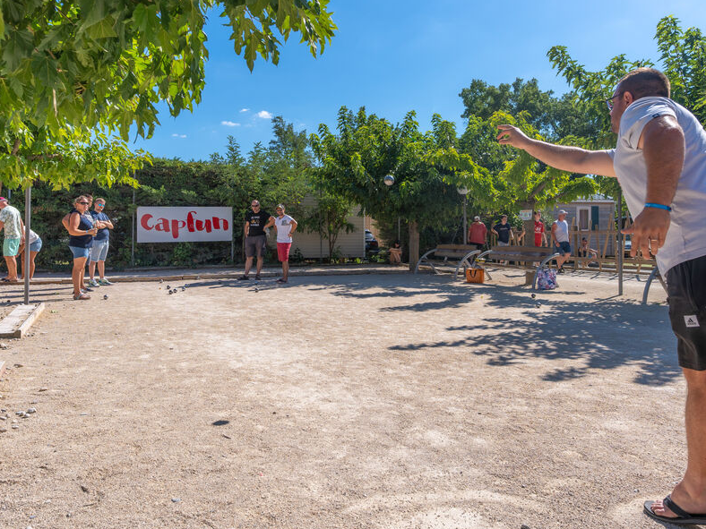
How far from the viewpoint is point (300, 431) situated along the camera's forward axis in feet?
10.7

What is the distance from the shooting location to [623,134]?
90.8 inches

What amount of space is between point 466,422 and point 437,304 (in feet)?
19.2

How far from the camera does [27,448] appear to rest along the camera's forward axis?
2.98 metres

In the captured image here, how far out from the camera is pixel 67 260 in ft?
51.1

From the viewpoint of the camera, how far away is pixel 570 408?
12.2ft

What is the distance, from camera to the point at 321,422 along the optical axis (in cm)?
345

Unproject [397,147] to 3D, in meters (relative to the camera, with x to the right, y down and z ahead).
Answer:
(1.39, -3.69, 16.65)

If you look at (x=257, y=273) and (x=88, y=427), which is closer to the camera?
(x=88, y=427)

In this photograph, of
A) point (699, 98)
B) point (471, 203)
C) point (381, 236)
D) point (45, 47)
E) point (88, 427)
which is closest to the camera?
point (45, 47)

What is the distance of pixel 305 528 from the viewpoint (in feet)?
7.26

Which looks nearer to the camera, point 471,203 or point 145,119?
point 145,119

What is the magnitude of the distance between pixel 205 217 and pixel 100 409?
46.1 feet

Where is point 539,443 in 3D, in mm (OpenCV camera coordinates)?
(1073, 1028, 3091)

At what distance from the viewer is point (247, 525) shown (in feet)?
7.30

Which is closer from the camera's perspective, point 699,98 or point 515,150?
point 699,98

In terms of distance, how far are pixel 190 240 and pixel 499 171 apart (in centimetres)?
1041

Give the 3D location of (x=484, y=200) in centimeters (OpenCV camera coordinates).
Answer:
(358, -177, 1451)

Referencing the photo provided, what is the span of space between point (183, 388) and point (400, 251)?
16910 millimetres

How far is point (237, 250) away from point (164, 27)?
1640cm

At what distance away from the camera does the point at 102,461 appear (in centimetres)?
282

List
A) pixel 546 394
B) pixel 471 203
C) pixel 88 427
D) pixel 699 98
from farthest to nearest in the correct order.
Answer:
1. pixel 471 203
2. pixel 699 98
3. pixel 546 394
4. pixel 88 427

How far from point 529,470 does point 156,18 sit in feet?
8.62
